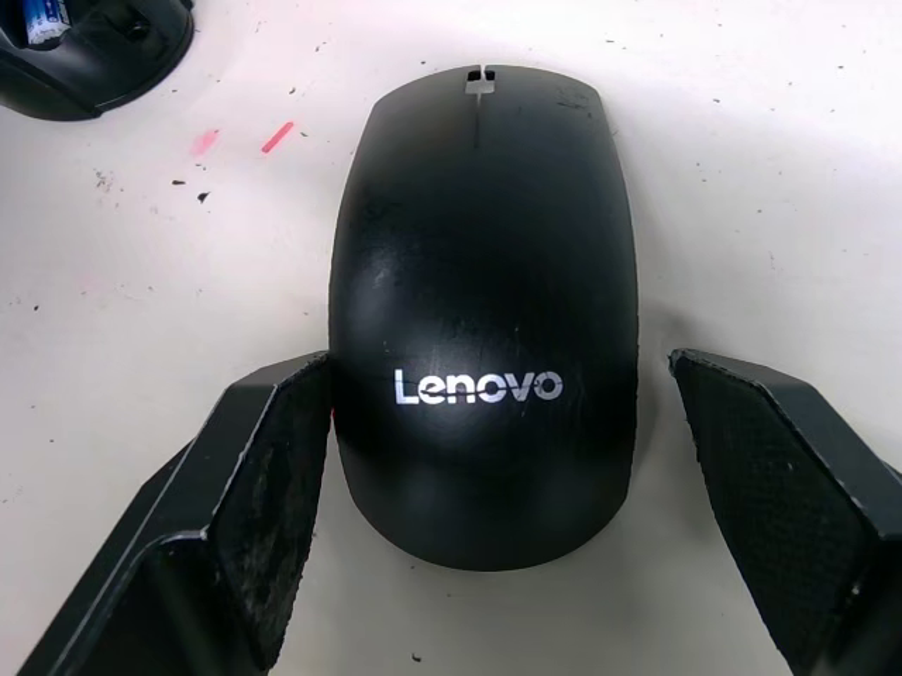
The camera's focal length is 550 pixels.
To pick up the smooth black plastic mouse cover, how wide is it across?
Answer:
5.3 cm.
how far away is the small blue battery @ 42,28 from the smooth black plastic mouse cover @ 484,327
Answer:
14.7 cm.
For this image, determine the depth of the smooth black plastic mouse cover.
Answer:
8.7 cm.
